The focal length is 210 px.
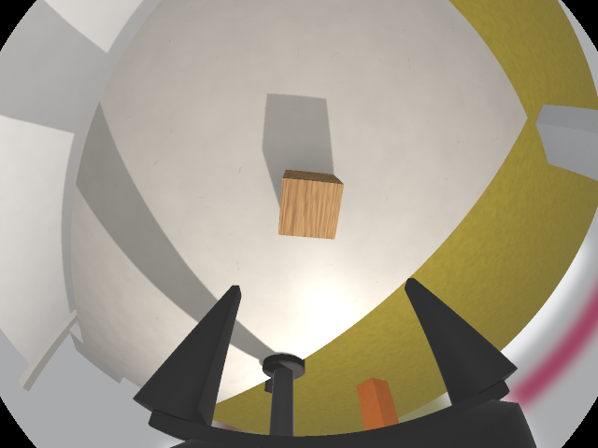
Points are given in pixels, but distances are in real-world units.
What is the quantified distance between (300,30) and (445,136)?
0.734 ft

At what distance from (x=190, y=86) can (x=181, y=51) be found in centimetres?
5.5

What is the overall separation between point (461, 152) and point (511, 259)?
6.885ft

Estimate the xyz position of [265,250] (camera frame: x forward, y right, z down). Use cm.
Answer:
(28.1, -4.4, 3.5)

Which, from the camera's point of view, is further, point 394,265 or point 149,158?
point 394,265

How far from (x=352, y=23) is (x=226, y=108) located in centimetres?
18.5

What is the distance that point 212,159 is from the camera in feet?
0.77

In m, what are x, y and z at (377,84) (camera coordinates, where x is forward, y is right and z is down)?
(0.201, 0.091, -0.162)

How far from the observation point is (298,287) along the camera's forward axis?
30.4cm

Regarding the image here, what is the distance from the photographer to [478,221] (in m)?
1.13

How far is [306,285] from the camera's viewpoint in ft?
0.99

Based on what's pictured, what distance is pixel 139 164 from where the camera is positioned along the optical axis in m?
0.23

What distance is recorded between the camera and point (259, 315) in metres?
0.33

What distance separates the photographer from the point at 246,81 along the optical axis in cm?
20.0

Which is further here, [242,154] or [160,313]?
[160,313]

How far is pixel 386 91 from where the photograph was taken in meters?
0.20
